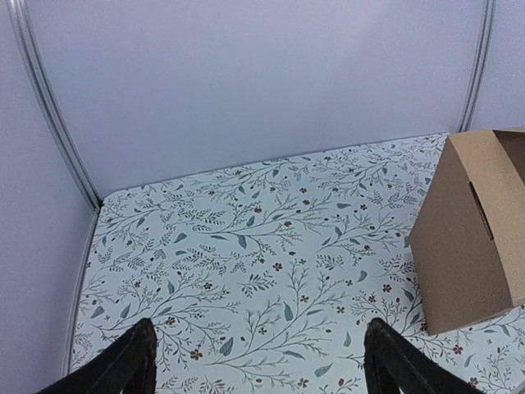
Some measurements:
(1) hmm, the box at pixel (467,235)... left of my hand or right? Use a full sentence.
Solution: With respect to the fingers, the box at pixel (467,235) is located on the right.
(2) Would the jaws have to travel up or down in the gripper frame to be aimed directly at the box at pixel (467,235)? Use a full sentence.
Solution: For pointing at the box at pixel (467,235), the required vertical shift in the gripper frame is down.
